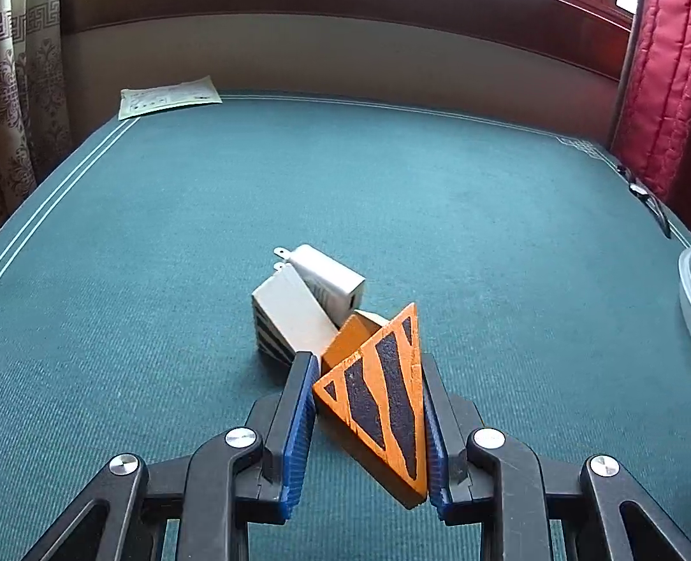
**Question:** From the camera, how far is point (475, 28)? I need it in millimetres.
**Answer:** 509 mm

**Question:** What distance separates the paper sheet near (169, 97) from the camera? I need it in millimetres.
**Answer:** 467 mm

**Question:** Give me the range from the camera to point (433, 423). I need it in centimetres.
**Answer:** 9 cm

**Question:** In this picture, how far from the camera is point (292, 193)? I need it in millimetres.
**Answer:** 324 mm

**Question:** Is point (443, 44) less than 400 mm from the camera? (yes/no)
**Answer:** no

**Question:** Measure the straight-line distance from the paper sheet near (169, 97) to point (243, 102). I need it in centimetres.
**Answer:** 11 cm

